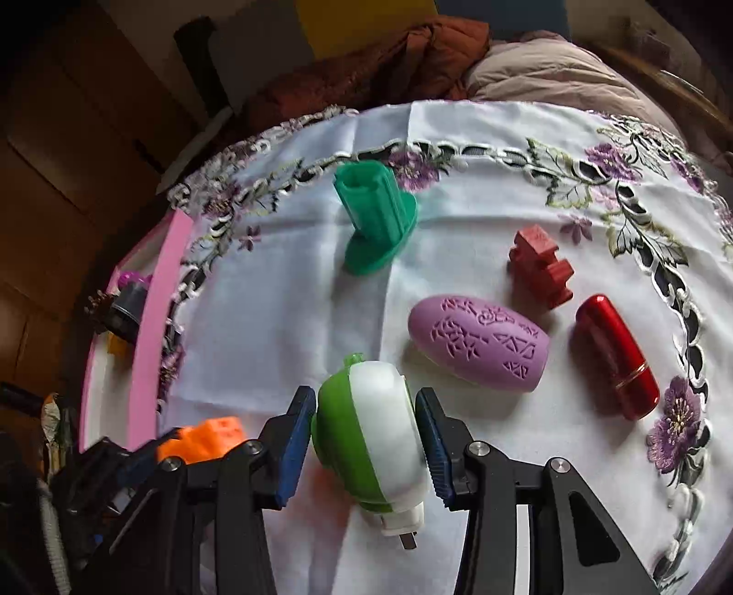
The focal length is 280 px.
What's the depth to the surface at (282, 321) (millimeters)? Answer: around 187 millimeters
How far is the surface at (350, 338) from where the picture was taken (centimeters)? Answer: around 17 centimeters
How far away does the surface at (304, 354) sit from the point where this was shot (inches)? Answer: around 7 inches
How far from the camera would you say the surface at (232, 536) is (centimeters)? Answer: around 4 centimeters
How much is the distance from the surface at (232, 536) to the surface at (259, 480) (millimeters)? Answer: around 23 millimeters
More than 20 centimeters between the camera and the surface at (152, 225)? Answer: yep
